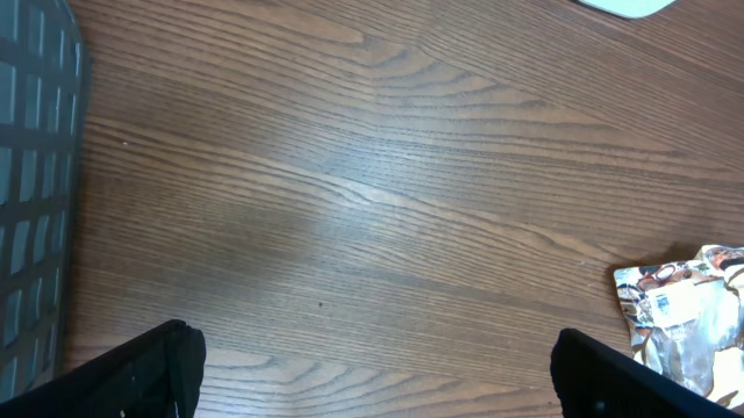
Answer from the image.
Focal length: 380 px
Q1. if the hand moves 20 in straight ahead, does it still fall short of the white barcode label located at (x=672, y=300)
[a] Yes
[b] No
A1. [b]

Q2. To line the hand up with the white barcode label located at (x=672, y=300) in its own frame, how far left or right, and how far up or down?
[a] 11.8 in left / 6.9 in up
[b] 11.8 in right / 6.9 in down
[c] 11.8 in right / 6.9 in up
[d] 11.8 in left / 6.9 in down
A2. [b]

